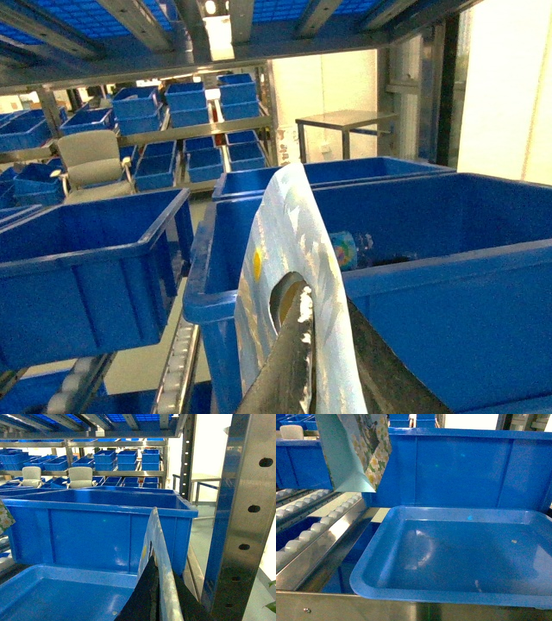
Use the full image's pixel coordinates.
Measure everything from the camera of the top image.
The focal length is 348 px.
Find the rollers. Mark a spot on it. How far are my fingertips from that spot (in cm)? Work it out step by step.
Where the fingertips would meet: at (315, 291), depth ≈ 10.0 cm
Rollers: at (176, 371), depth ≈ 48.0 cm
Forward = object depth - fingertip depth = 48.0 - 10.0 = 38.0 cm
Right of the fingertips ≈ -16.2 cm
Down from the fingertips ≈ 20.1 cm
Total distance = √(forward² + right² + down²) = √(38.0² + (-16.2)² + 20.1²) = 45.9 cm
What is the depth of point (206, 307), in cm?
23.8
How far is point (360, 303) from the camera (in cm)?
27.0
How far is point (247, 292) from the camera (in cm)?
16.1
